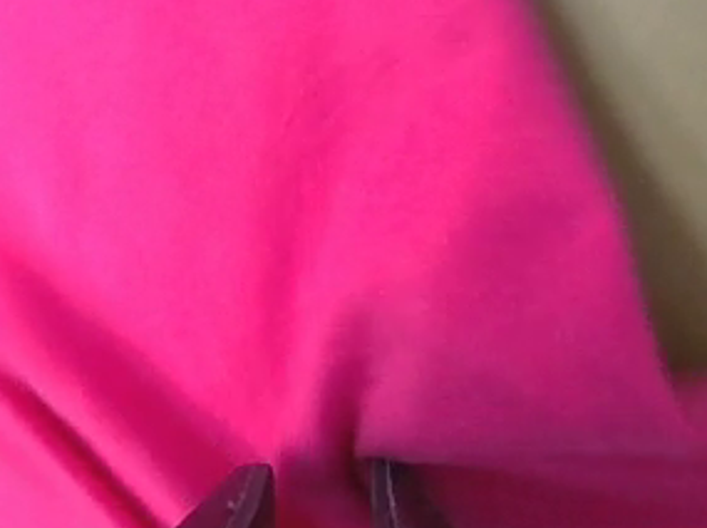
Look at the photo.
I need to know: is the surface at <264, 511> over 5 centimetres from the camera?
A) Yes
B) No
A
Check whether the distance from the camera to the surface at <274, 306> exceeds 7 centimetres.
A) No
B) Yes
B
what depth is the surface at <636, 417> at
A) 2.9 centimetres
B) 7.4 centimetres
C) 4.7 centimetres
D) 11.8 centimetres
D
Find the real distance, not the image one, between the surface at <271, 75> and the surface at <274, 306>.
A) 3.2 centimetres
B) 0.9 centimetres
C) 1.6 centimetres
A
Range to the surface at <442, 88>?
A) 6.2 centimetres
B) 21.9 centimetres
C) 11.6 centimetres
C
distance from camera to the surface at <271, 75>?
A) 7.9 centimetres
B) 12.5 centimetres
B
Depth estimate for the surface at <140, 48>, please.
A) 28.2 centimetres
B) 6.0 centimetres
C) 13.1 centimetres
C
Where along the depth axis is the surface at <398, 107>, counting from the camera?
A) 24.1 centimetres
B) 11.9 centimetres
B
